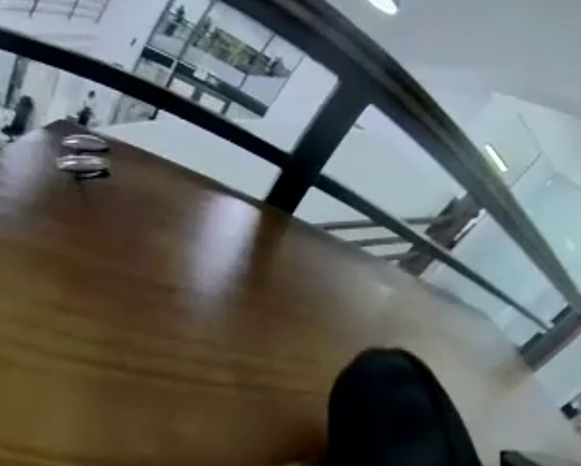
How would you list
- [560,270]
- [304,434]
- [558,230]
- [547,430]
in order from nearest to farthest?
[304,434] → [547,430] → [560,270] → [558,230]

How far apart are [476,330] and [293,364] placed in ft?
1.67

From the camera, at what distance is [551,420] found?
13.25 inches

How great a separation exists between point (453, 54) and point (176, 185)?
4.36 m

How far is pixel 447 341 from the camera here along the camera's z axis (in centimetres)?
39.1

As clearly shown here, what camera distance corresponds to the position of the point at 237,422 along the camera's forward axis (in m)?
0.16

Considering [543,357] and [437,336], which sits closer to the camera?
[437,336]

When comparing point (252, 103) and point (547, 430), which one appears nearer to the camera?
point (547, 430)

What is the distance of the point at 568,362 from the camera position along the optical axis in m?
1.94

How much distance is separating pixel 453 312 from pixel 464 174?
0.994ft

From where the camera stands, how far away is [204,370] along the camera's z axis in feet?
0.61

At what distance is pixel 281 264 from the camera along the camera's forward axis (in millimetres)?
342

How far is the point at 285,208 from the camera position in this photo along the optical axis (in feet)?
1.89

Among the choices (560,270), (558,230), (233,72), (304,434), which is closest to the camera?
(304,434)

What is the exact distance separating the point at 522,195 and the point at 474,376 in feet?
14.18

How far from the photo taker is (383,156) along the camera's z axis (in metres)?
2.10

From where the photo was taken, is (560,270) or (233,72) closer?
(560,270)

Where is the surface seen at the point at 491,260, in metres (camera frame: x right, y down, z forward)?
(2.771, 0.268, 3.434)

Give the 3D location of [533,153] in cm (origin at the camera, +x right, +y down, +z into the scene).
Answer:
(310.1, -132.6, 309.8)

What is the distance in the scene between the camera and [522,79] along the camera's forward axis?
7.208ft

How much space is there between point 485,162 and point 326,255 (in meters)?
0.42

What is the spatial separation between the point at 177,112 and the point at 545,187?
4613 millimetres

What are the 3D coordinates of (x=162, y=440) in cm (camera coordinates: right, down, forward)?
(-7.7, 10.2, 13.6)
